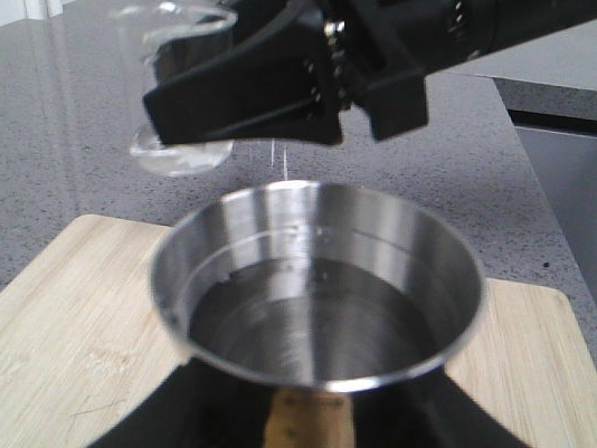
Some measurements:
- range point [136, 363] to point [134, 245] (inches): 3
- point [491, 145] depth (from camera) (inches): 20
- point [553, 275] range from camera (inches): 13
